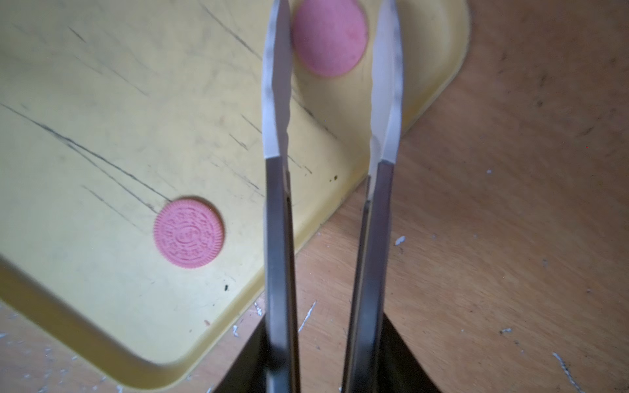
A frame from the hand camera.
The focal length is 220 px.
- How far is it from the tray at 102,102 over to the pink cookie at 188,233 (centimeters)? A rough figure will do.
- approximately 9 cm
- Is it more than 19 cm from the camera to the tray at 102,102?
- no
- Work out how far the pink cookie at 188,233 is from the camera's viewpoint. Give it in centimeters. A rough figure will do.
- approximately 14 cm
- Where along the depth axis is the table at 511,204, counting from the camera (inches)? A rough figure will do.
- approximately 6 in
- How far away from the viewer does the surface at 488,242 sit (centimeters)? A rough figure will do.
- approximately 15 cm
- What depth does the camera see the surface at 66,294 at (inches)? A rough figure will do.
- approximately 6 in
